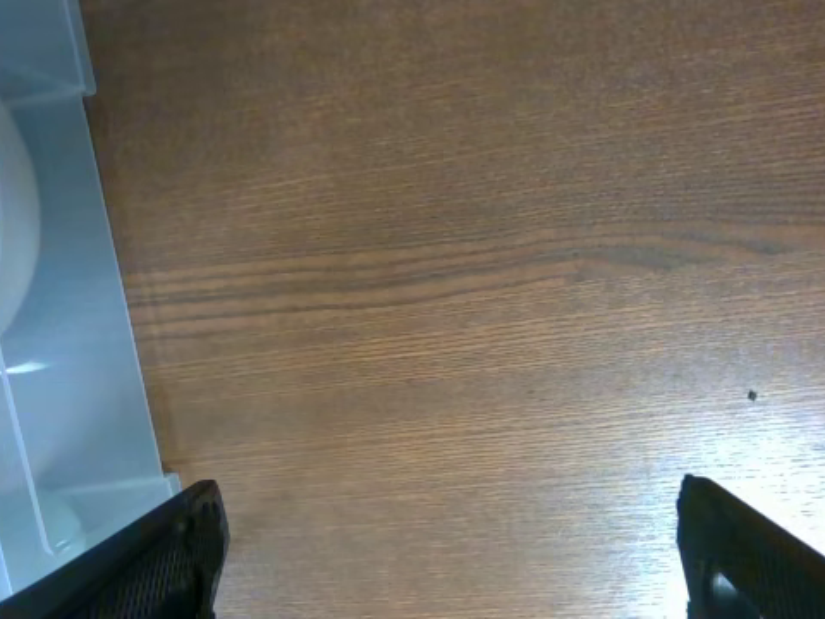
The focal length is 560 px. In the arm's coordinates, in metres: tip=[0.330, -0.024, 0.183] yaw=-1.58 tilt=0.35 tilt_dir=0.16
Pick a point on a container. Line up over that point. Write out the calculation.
Container: pixel (21, 355)
Spot straight below the gripper: (463, 345)
Error right in the picture ≈ -0.240 m
Error up in the picture ≈ -0.009 m
Picture right, in the arm's axes = (cos(yaw), sin(yaw)) = (cos(-1.58), sin(-1.58)) = (-0.009, -1.000)
Picture up, in the arm's axes = (-sin(yaw), cos(yaw)) = (1.000, -0.009)
Move = error right × picture right + error up × picture up = -0.240 × (-0.009, -1.000) + (-0.009) × (1.000, -0.009) = (-0.007, 0.240) m
Target = tip + move = (0.330, -0.024) + (-0.007, 0.240) = (0.323, 0.216) m
Distance to move = √((-0.007)² + 0.240²) = 0.240 m
Lined up already (within 0.02 m)? 0.240 ≥ 0.02, so no
